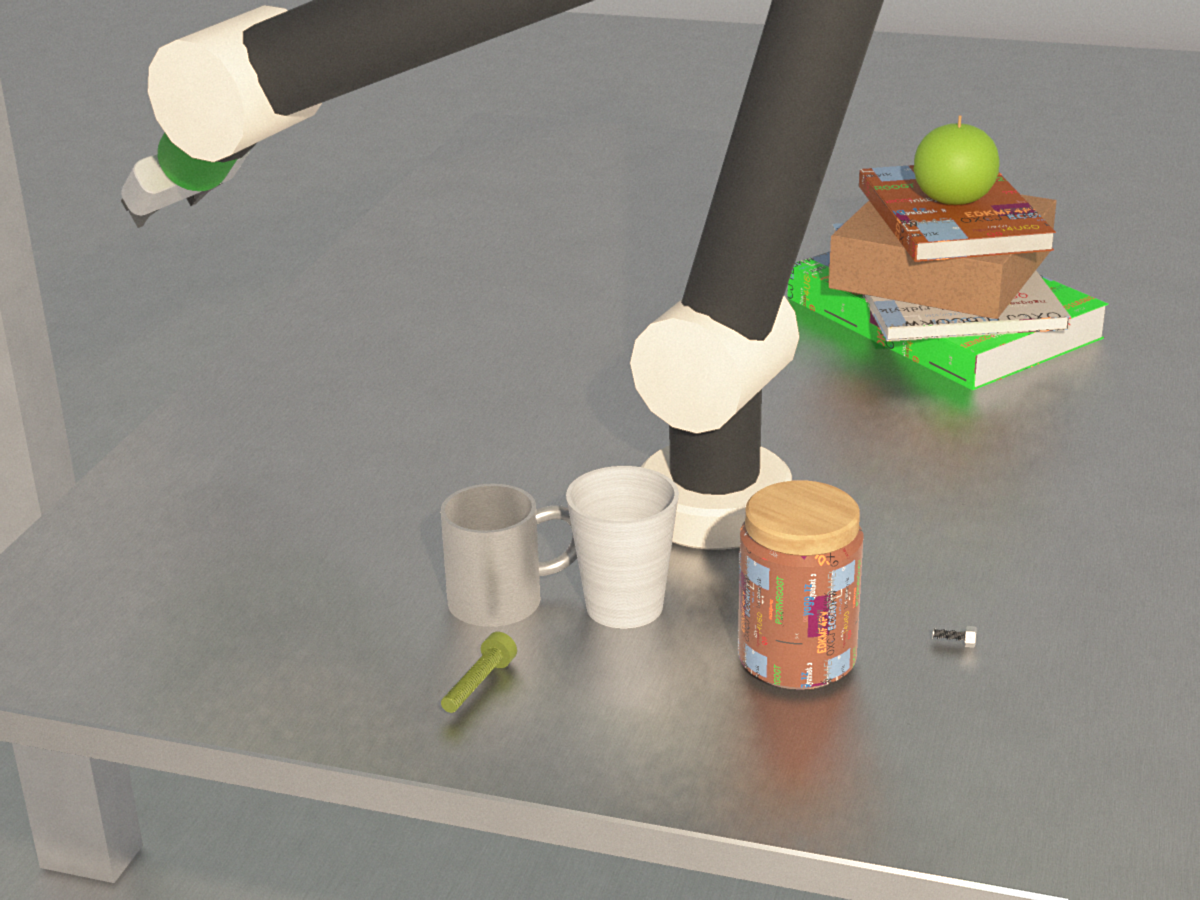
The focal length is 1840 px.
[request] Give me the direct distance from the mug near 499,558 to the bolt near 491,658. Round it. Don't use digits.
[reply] seven centimetres
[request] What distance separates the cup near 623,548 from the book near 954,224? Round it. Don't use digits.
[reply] fifty-four centimetres
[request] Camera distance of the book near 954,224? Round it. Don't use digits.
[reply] one hundred sixty centimetres
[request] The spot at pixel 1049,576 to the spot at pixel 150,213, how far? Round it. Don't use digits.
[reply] seventy-seven centimetres
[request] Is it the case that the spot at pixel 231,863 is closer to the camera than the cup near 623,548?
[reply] no
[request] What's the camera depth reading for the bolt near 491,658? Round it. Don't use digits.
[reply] one hundred twenty-three centimetres
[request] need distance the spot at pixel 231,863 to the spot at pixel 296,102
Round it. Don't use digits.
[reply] one hundred thirty-seven centimetres
